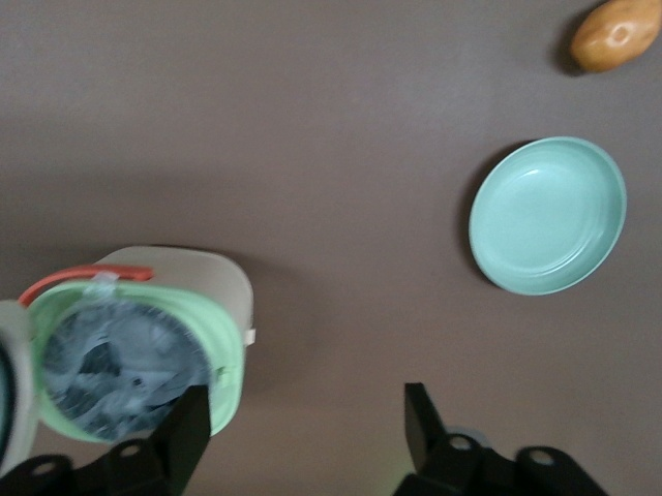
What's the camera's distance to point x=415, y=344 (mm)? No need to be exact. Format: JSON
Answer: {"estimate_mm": 552}
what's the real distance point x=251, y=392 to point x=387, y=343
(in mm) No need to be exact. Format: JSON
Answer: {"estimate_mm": 200}
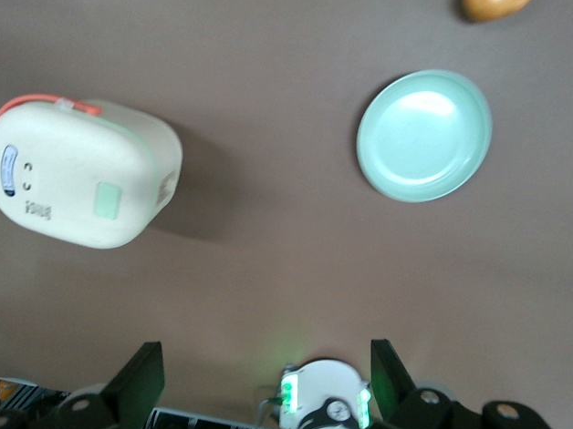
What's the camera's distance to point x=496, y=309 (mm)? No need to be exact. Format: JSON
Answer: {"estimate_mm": 663}
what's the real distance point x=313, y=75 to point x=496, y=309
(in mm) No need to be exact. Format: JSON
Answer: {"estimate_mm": 553}
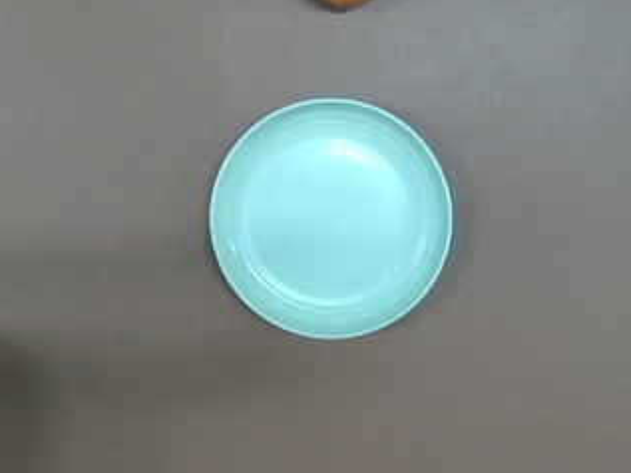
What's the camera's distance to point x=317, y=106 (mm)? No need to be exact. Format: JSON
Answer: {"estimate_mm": 624}
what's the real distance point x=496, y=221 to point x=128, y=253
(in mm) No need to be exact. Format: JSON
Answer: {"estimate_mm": 317}
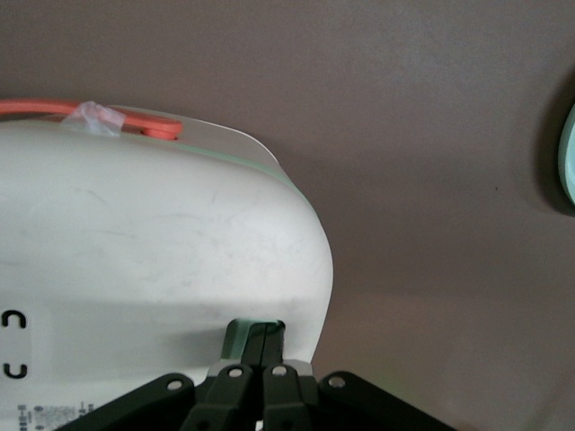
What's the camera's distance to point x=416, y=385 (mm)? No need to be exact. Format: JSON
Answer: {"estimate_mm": 458}
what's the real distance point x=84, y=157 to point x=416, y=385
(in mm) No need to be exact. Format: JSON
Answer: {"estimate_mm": 481}
